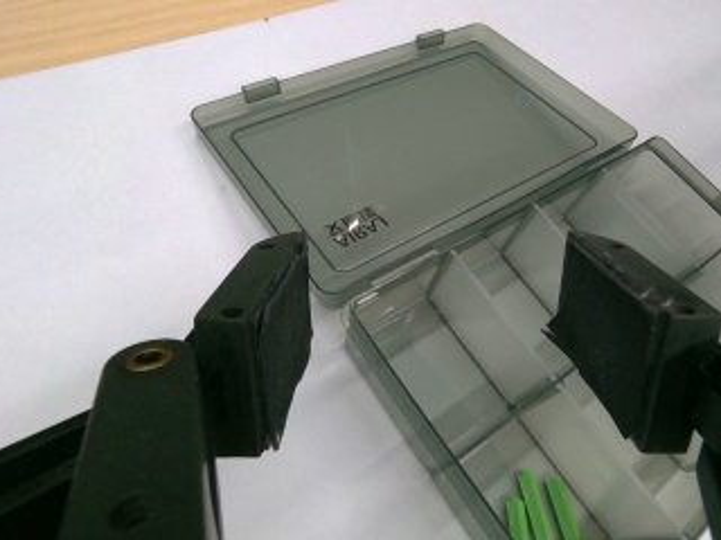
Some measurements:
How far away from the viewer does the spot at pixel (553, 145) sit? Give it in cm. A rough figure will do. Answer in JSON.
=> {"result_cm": 28}
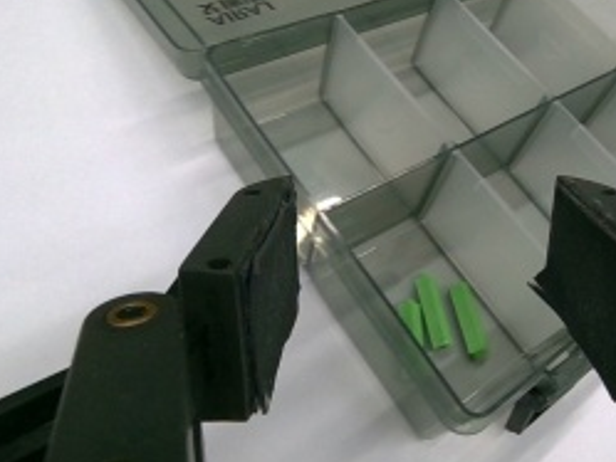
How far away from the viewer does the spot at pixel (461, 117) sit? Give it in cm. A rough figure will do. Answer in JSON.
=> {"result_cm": 22}
